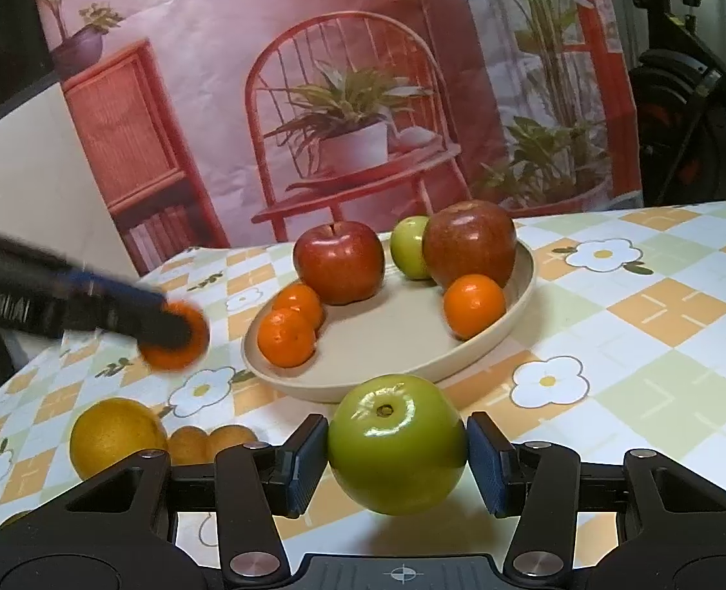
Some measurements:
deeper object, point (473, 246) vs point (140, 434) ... point (473, 246)
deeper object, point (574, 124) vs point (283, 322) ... point (574, 124)
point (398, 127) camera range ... 95.2 cm
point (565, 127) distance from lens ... 101.4 cm
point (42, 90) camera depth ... 100.1 cm
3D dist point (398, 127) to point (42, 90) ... 96.8 cm
